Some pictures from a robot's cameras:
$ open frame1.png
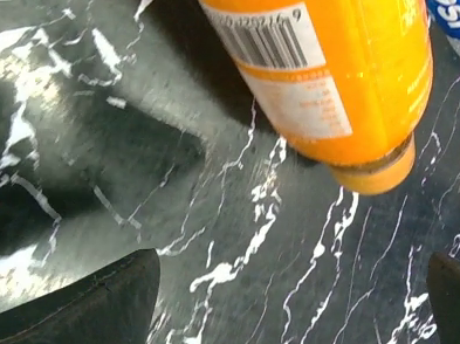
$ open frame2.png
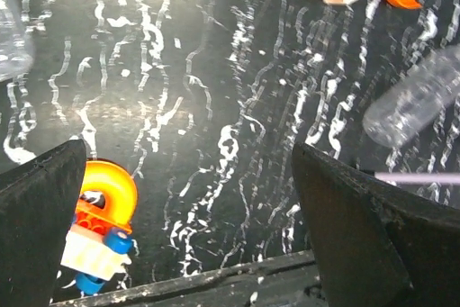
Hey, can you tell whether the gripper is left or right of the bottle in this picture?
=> Left.
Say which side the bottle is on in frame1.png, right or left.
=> Right.
